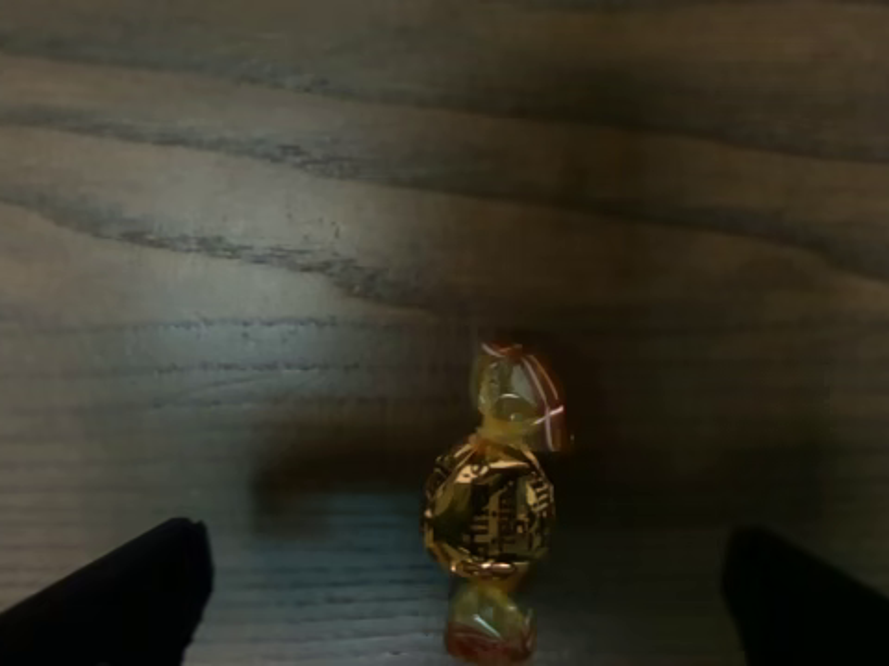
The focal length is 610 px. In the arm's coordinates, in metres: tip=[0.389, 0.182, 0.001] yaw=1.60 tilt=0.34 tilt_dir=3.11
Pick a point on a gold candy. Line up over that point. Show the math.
Gold candy: pixel (493, 500)
Going straight down, the gripper lands at: (476, 524)
Error right in the picture ≈ 0.003 m
Error up in the picture ≈ 0.004 m
Picture right, in the arm's axes = (cos(yaw), sin(yaw)) = (cos(1.60), sin(1.60)) = (-0.029, 1.000)
Picture up, in the arm's axes = (-sin(yaw), cos(yaw)) = (-1.000, -0.029)
Move = error right * picture right + error up * picture up = 0.003 * (-0.029, 1.000) + 0.004 * (-1.000, -0.029) = (-0.004, 0.003) m
Target = tip + move = (0.389, 0.182) + (-0.004, 0.003) = (0.385, 0.185) m
Length of the move = sqrt((-0.004)^2 + 0.003^2) = 0.005 m
Lined up before the move (within 0.02 m)? 0.005 < 0.02, so yes
